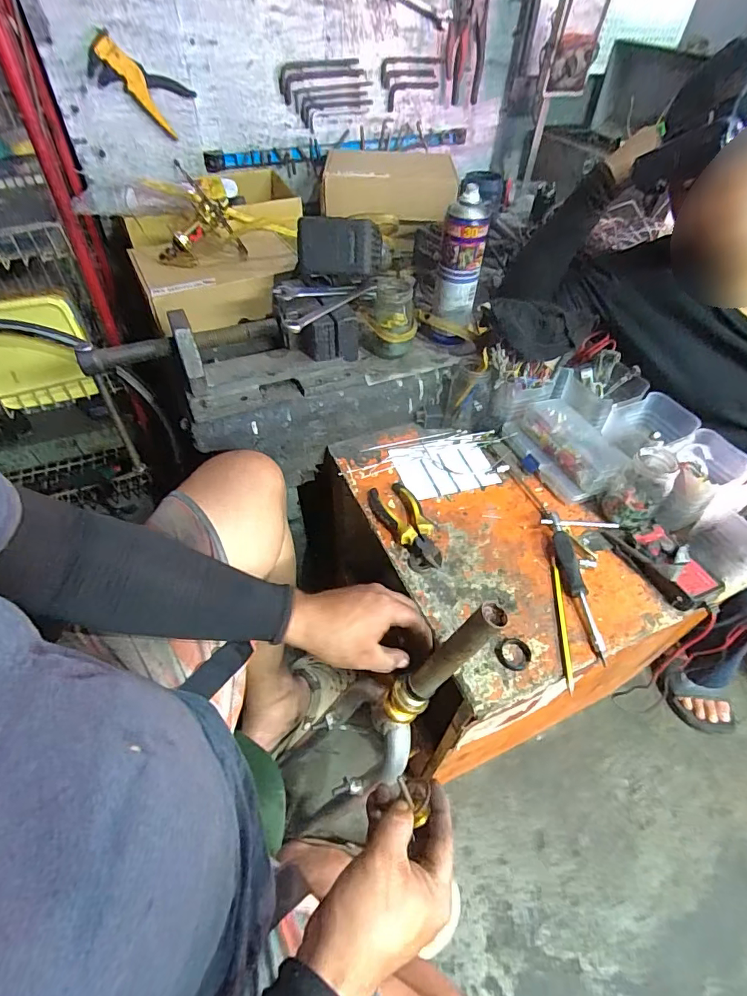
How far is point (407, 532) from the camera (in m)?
0.603
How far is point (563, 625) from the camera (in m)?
0.539
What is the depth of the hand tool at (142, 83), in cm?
85.8
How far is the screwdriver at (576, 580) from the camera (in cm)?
57.1
